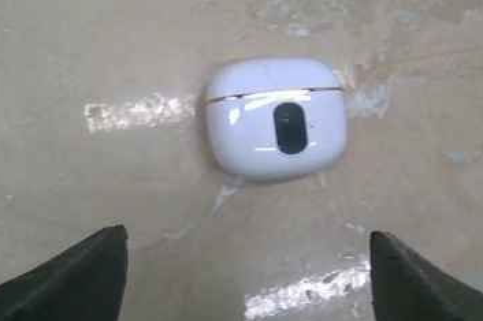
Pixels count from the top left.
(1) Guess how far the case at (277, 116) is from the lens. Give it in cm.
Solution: 19.1 cm
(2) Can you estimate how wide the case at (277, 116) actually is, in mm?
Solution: 52 mm
